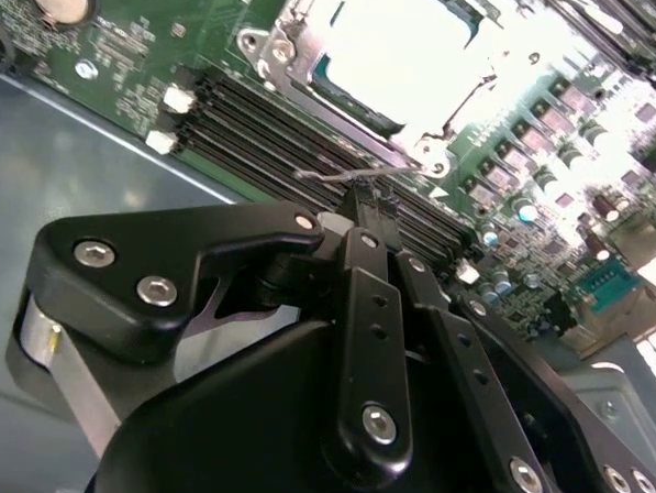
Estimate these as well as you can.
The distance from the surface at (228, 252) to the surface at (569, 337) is 8 inches.
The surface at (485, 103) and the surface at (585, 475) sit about 5 inches from each other.
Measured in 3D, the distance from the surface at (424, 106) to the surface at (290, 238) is 4 inches.
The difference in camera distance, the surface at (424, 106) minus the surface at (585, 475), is 4 inches.
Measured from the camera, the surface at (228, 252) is 4 inches away.
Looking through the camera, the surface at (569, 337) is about 8 inches away.
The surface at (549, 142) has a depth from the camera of 7 inches.
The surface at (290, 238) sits 4 inches from the camera.
